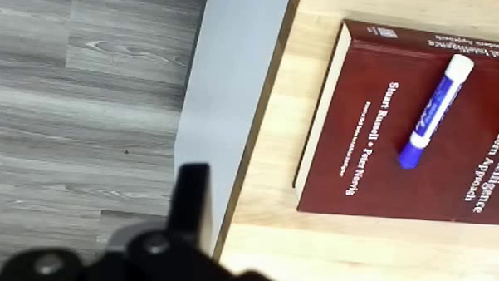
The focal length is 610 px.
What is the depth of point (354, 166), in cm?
59.1
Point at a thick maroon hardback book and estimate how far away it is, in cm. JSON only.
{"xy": [474, 126], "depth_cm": 57.9}
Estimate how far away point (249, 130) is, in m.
0.628
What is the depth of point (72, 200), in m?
1.744
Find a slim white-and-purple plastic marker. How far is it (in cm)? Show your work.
Location: (434, 106)
Endpoints: (405, 168), (465, 56)
Apparent size = √((465 − 405)² + (168 − 56)²) = 127 px
Real size ≈ 12.1 cm
Distance from the camera = focal length × real size / apparent size = 610 × 12.1 / 127 = 58.1 cm
